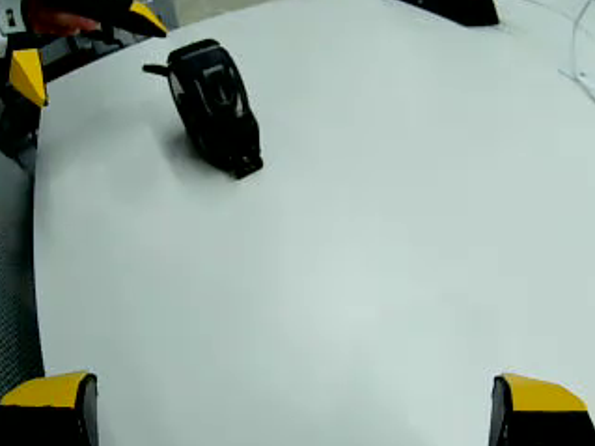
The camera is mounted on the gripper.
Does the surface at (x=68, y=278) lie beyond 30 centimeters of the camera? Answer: No
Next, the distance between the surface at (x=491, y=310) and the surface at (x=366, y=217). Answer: The distance is about 9.9 centimeters.
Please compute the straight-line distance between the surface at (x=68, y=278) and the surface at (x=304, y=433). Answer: The distance is about 18.2 centimeters.
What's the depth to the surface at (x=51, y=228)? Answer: It's 26.8 centimeters away.
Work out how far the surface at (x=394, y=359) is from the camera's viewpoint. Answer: Around 18.9 centimeters.
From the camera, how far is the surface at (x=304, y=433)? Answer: Maybe 16.7 centimeters.
